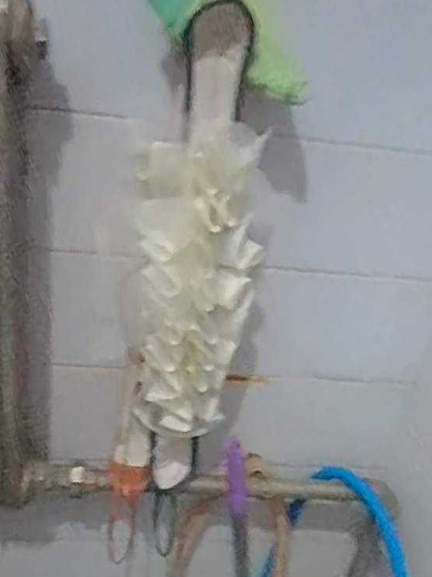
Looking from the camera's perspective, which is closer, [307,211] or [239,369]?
[307,211]

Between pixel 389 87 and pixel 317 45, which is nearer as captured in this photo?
pixel 317 45

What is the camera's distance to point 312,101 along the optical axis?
23.59 inches

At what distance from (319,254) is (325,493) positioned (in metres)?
0.312

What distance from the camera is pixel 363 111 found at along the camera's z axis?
2.091 feet

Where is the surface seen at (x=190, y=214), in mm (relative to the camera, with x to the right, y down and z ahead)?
(-25, -74, 621)

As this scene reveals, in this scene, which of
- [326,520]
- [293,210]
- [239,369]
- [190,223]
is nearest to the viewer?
[190,223]

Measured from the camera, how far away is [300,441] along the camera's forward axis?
32.89 inches

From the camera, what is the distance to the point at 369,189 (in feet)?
2.305

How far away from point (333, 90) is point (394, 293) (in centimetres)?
28.4

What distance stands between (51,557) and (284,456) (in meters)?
0.375

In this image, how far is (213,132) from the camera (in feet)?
1.920

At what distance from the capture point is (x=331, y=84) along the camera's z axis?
0.599 metres

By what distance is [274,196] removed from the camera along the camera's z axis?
0.667m

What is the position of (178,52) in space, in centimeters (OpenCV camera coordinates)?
(-3.5, -21.7, 58.3)

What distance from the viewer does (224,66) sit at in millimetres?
572

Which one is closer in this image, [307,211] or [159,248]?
[159,248]

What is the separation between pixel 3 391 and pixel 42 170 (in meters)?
0.274

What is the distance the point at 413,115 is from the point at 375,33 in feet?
0.362

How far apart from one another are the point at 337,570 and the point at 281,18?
0.766 metres

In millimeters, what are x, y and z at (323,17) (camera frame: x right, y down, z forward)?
(92, -231, 544)

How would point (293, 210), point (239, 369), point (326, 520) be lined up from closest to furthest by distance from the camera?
point (293, 210) → point (239, 369) → point (326, 520)

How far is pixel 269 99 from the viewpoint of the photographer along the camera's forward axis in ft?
1.874
